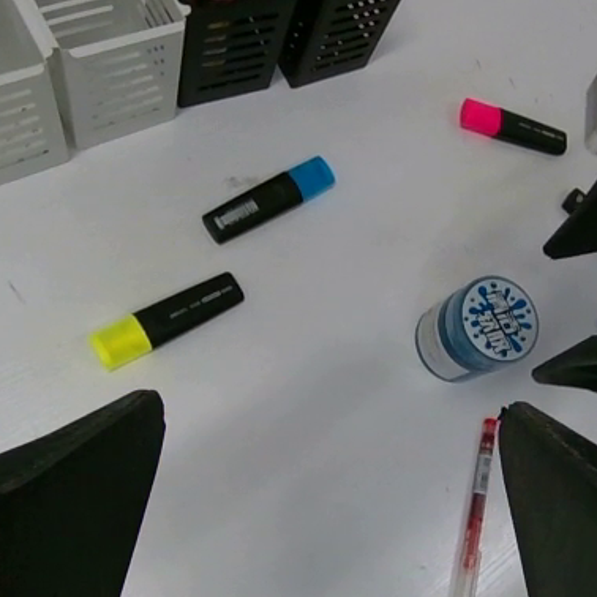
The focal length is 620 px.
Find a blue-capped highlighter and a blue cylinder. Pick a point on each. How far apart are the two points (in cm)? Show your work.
Blue-capped highlighter: at (277, 196), depth ≈ 45.7 cm
Blue cylinder: at (476, 334), depth ≈ 41.9 cm
Offset across the image ≈ 17.2 cm
Depth offset = 45.7 − 41.9 = 3.8 cm
Straight-line distance = √(offset across the image² + depth offset²) = √(17.2² + 3.8²) = 17.6 cm
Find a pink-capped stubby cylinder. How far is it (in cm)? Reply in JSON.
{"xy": [487, 120], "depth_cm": 53.8}
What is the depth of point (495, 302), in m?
0.430
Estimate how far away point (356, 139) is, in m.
0.509
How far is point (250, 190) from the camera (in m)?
0.454
